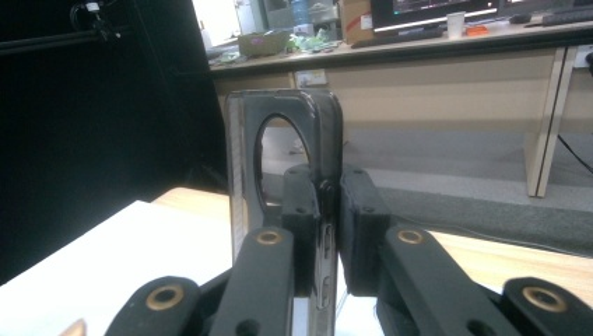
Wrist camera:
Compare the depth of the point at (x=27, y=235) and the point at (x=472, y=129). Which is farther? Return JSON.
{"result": "point at (x=472, y=129)"}

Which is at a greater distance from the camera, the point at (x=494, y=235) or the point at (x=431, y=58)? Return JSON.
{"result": "point at (x=494, y=235)"}

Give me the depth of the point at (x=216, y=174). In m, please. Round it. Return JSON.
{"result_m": 1.6}

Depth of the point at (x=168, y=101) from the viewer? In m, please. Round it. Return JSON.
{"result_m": 1.5}

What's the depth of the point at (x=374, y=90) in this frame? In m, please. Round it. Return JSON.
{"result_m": 1.5}

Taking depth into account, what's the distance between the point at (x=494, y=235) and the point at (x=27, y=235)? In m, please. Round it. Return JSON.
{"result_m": 2.0}

